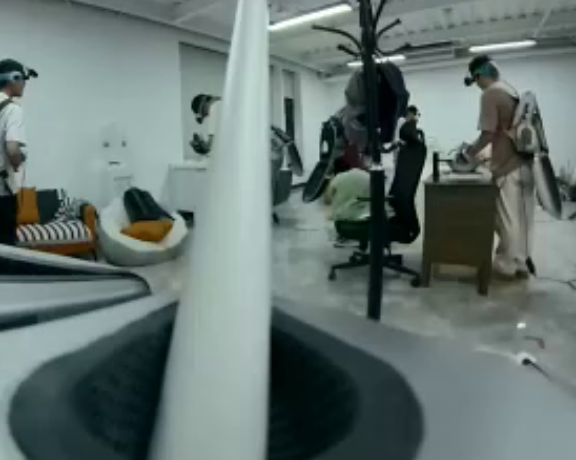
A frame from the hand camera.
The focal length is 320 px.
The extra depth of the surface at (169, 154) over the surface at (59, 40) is 1.43 m.
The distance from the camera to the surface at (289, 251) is 3.38 m.
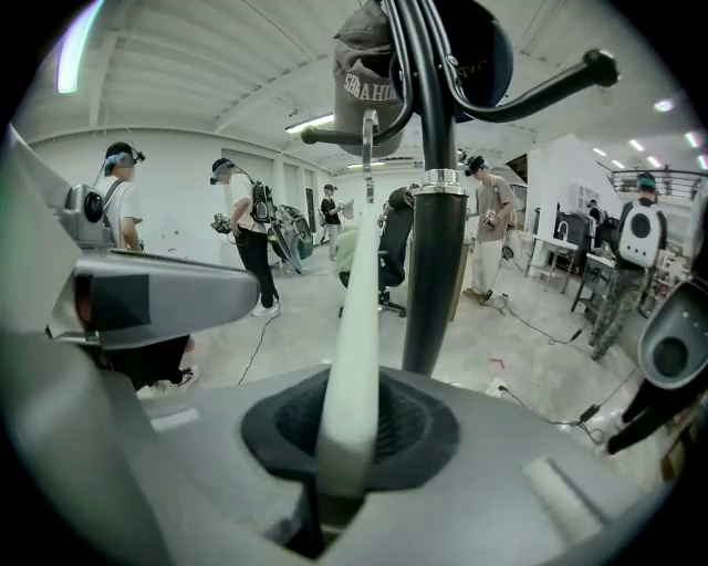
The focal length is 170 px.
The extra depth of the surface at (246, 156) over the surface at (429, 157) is 2.45 m.
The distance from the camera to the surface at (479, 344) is 1.19 m.
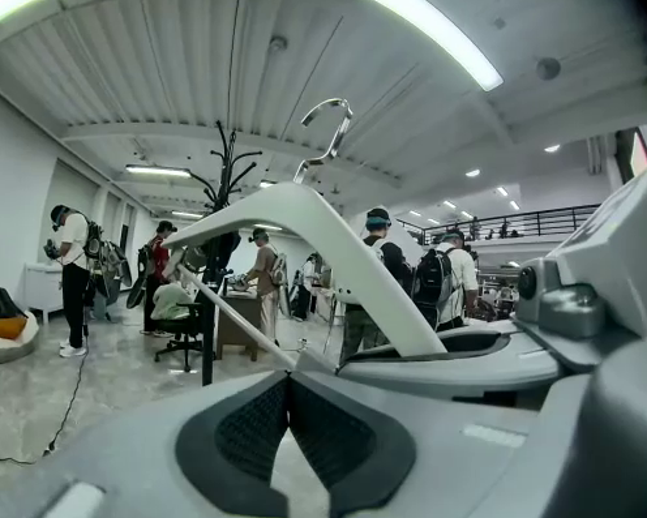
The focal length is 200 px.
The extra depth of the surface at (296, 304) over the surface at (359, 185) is 0.81 m.
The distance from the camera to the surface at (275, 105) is 1.97 m.
